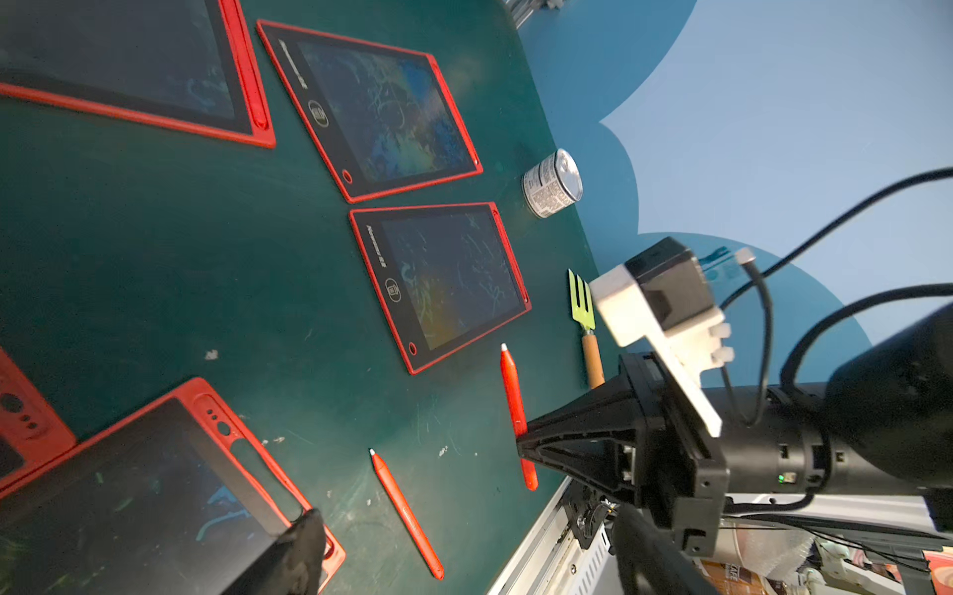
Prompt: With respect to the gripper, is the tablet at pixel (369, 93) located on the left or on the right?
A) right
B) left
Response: B

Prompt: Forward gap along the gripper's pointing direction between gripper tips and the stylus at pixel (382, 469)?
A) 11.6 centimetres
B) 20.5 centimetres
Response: A

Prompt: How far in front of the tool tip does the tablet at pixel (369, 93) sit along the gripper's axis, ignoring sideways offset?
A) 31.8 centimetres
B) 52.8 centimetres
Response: A

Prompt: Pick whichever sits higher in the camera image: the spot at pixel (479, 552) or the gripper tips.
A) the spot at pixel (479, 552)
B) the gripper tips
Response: B

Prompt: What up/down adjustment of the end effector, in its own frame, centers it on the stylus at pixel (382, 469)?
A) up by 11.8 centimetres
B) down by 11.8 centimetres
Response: B

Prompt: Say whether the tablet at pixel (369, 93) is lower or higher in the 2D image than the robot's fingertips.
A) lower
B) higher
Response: B

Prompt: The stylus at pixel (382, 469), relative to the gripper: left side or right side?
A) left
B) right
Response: A

